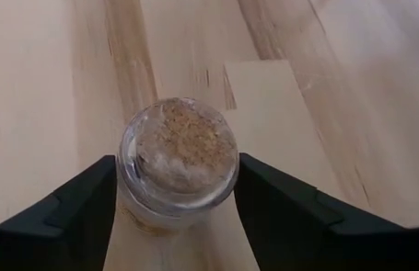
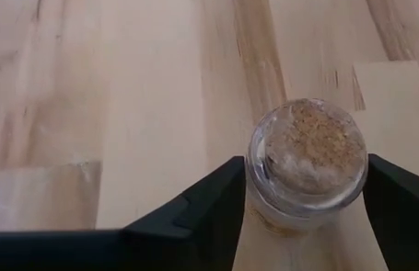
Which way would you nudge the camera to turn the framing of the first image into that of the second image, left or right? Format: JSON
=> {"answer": "left"}
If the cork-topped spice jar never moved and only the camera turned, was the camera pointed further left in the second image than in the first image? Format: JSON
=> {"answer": "yes"}
